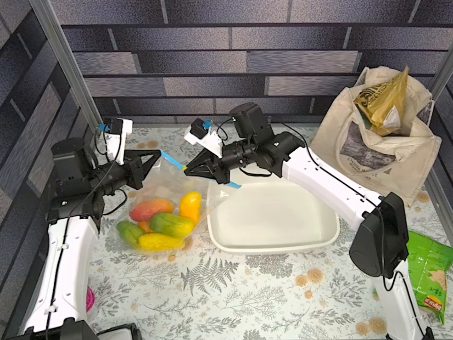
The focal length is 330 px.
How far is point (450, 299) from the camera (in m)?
0.85
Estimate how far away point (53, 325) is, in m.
0.41
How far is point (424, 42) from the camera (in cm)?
102.1
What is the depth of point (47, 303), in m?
0.43
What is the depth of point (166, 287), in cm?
86.8
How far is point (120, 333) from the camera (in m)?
0.63
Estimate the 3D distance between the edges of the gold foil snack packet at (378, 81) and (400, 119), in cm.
14.1
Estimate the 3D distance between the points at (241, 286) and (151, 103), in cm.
70.6
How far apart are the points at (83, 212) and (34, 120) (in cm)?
50.4
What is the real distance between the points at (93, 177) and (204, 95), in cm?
61.9
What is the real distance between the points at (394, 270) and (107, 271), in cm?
70.8
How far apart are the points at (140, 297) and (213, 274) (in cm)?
19.1
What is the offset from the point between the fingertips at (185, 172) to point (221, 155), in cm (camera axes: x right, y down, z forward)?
8.8, -4.0, -5.0
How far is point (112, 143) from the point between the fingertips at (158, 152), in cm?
11.8
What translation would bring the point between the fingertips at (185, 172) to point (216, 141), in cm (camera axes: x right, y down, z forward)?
7.7, -6.9, -6.3
